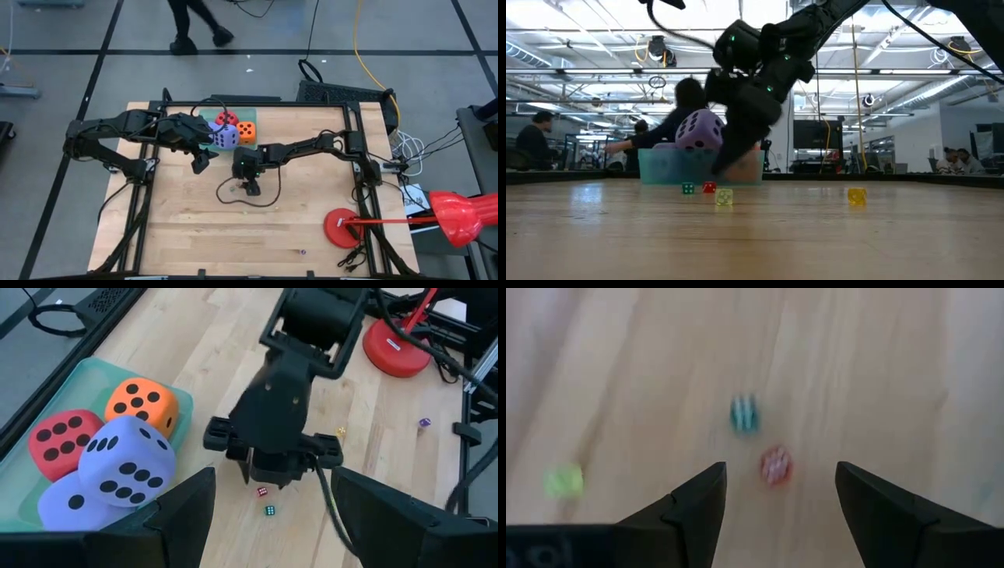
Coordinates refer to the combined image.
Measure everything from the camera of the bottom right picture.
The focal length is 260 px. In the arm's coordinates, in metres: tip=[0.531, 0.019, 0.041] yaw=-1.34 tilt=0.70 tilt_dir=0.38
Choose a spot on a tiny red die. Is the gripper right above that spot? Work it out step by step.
Tiny red die: at (777, 466)
Where the gripper would land: (782, 482)
Offset right in the image ~ -0.002 m
Offset up in the image ~ 0.009 m
Image right, in the arm's axes = (cos(yaw), sin(yaw)) = (cos(-1.34), sin(-1.34)) = (0.229, -0.973)
Image up, in the arm's axes = (-sin(yaw), cos(yaw)) = (0.973, 0.229)
Move = offset right * image right + offset up * image up = -0.002 * (0.229, -0.973) + 0.009 * (0.973, 0.229) = (0.008, 0.004) m
New position = tip + move = (0.531, 0.019) + (0.008, 0.004) = (0.539, 0.023) m
Length of the move = sqrt(0.008**2 + 0.004**2) = 0.009 m
Lined up (within 0.02 m)? 0.009 < 0.02, so yes
